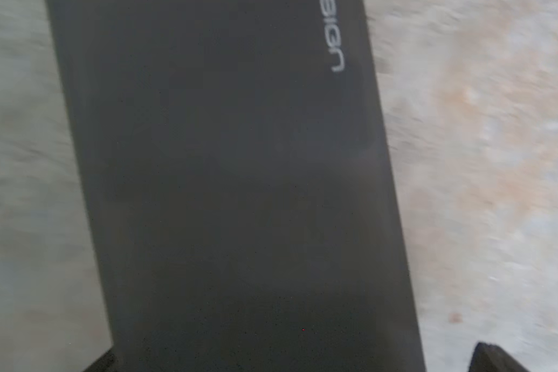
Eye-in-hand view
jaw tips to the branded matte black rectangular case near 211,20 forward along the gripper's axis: 2.5 cm
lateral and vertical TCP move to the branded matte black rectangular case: 2.3 cm left and 7.5 cm up
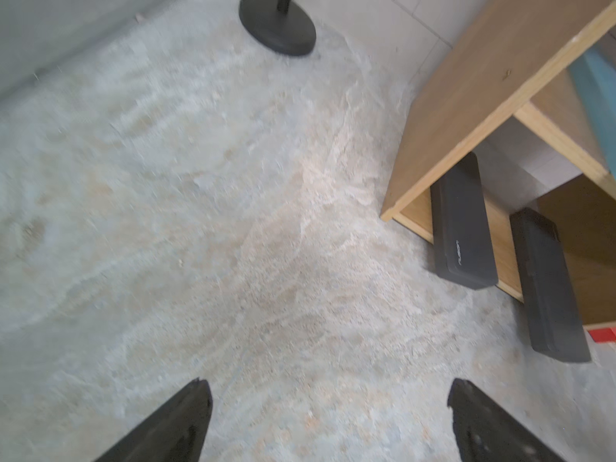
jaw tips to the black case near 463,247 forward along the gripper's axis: 19.2 cm
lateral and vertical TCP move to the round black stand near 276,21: 7.6 cm left and 18.0 cm up
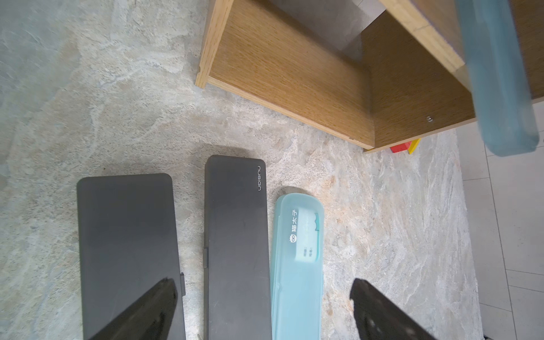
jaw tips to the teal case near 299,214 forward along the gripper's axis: 13.9 cm
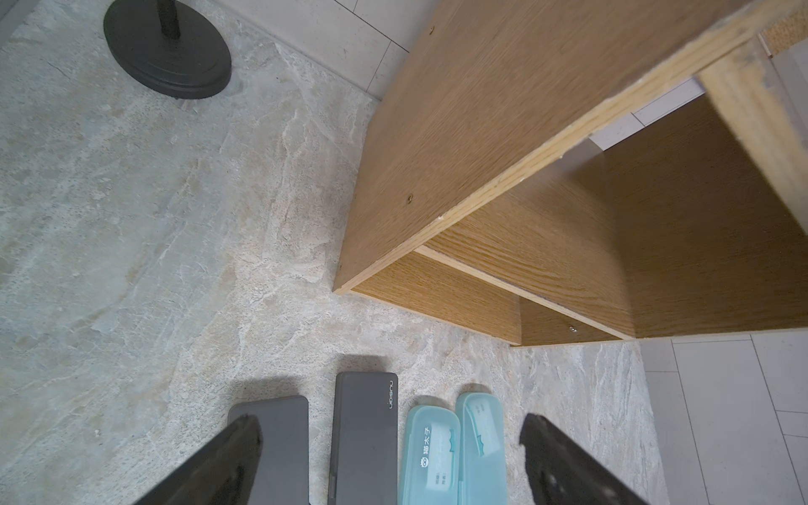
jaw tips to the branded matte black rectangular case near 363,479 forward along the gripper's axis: 9.8 cm
